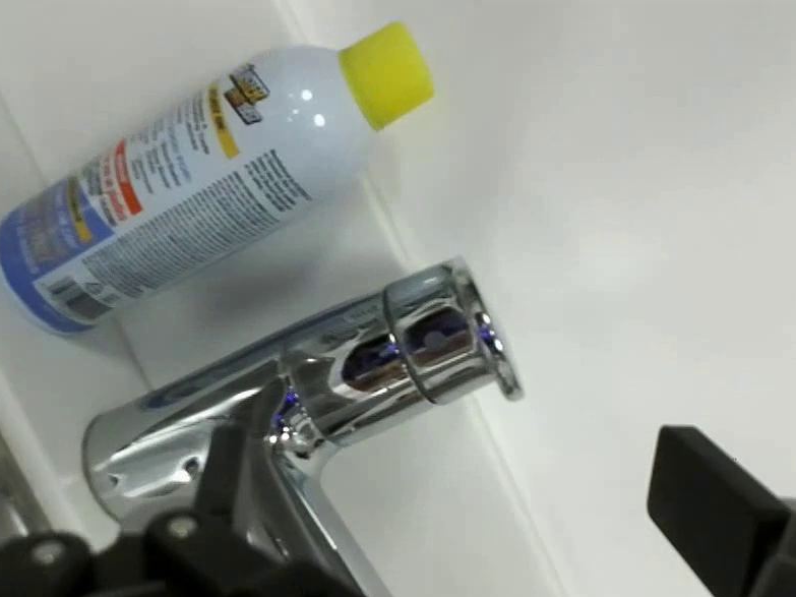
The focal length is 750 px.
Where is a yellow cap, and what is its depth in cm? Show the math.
Location: (387, 76)
Edges: (352, 94), (421, 56)
Size in pixels = √((421 − 352)² + (94 − 56)²) = 79 px
Physical size ≈ 3.0 cm
Depth = focal length × physical size ÷ size in pixels = 750 × 3.0 ÷ 79 = 28.5 cm
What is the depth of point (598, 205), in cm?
33.5
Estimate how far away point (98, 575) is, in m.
0.111
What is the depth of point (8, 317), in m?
0.328
